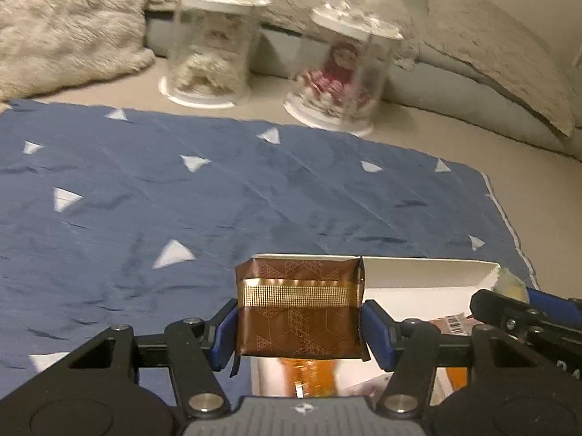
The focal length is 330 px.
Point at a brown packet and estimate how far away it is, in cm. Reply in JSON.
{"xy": [298, 309], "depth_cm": 13.7}
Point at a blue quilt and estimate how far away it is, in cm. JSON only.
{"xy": [89, 219], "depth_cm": 32.9}
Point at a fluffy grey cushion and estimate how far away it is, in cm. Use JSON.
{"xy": [467, 28], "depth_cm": 76.6}
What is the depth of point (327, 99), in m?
0.61
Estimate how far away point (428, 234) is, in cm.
46.8
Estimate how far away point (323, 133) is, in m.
0.56
